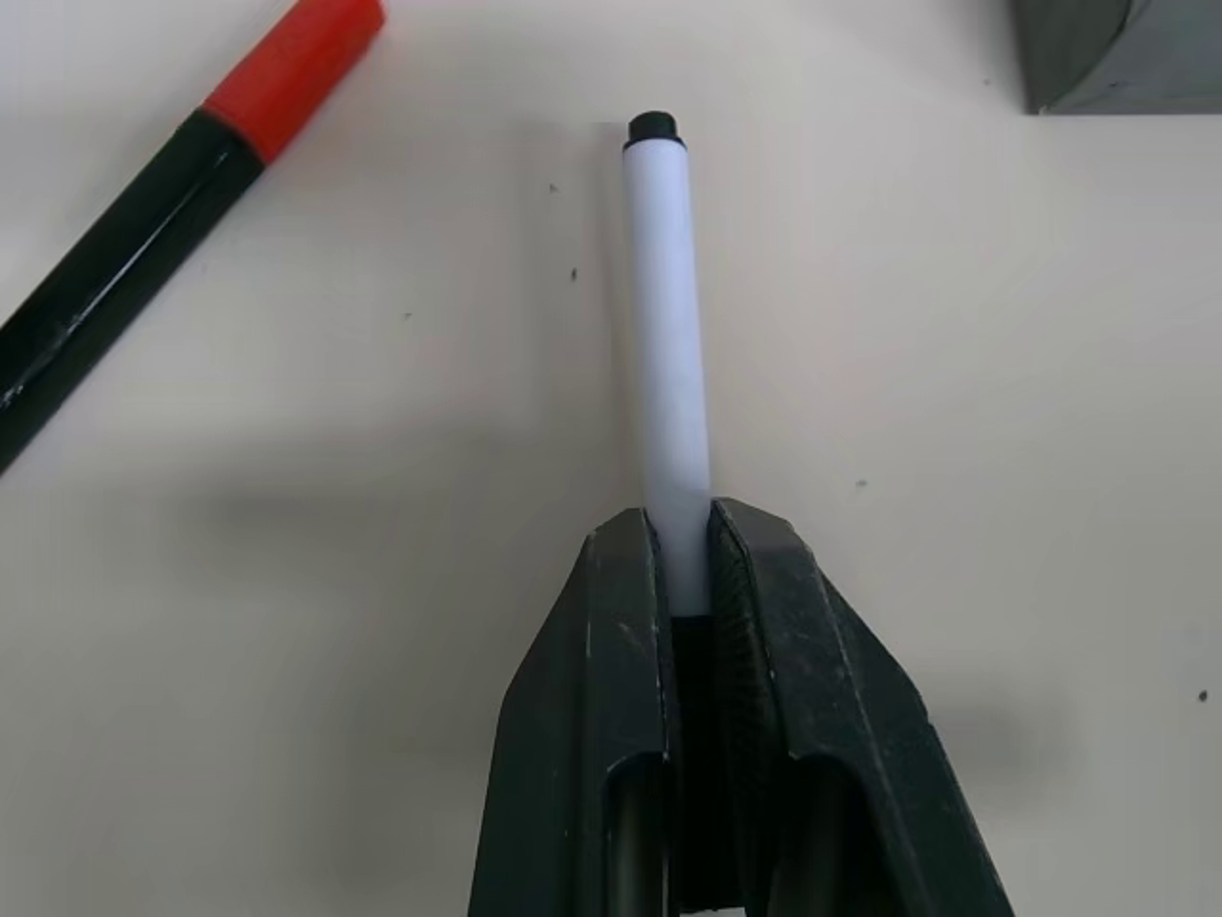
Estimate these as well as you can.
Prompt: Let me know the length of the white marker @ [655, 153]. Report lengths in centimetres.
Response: Looks like 6.6 centimetres.

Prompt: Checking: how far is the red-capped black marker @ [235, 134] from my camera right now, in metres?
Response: Approximately 0.115 metres.

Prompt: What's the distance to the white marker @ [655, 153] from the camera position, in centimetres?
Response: It's 9.8 centimetres away.

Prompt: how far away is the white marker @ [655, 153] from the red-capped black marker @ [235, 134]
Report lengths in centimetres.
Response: 6.7 centimetres

